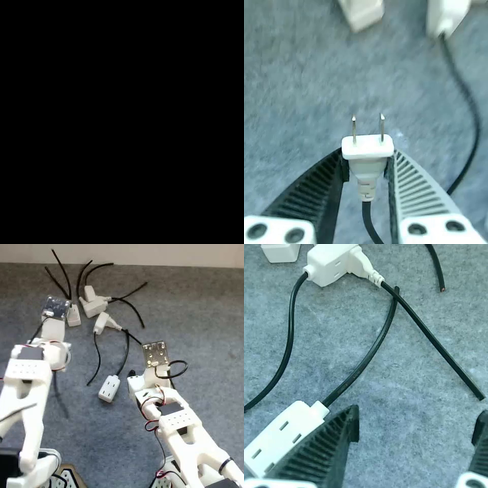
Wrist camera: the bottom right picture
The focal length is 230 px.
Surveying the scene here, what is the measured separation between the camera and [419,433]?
157 mm

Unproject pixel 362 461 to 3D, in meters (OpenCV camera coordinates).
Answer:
(-0.002, 0.064, 0.154)

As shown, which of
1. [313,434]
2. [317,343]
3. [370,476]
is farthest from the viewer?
[317,343]

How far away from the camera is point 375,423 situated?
6.44 inches

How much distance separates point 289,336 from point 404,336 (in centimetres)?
9.0

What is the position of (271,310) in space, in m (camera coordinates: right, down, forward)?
(-0.087, -0.052, 0.218)

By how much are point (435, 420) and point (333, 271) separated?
0.152 meters

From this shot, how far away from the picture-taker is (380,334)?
187 mm

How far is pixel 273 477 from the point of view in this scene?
0.257 ft

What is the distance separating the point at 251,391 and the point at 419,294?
0.163 m

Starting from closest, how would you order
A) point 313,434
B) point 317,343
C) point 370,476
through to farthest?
point 313,434
point 370,476
point 317,343

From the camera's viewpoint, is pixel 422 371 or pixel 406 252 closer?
pixel 422 371

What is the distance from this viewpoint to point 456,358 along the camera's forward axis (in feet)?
0.580

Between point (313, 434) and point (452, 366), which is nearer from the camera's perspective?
point (313, 434)

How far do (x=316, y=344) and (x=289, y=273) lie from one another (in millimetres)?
91

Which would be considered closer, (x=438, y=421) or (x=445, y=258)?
(x=438, y=421)

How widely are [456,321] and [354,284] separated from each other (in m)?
0.100

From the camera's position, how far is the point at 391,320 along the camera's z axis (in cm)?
19.4

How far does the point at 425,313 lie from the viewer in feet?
0.650

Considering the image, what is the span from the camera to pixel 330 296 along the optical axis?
217mm

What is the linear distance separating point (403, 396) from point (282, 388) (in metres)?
0.094

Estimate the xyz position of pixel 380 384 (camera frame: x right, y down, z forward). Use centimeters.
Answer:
(1.1, 1.4, 17.5)

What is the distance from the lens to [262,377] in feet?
0.619
